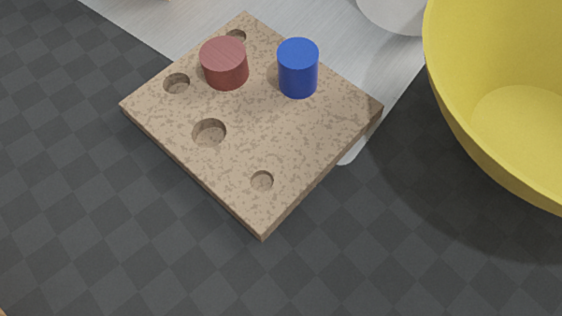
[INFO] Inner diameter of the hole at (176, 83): 0.02 m
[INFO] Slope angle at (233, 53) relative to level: 0 deg
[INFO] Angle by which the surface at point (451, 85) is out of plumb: 33 deg
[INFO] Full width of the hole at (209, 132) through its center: 0.02 m
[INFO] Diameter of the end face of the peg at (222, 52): 0.03 m
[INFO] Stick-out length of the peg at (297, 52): 0.03 m
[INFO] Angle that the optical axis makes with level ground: 63 deg
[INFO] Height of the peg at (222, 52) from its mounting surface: 0.02 m
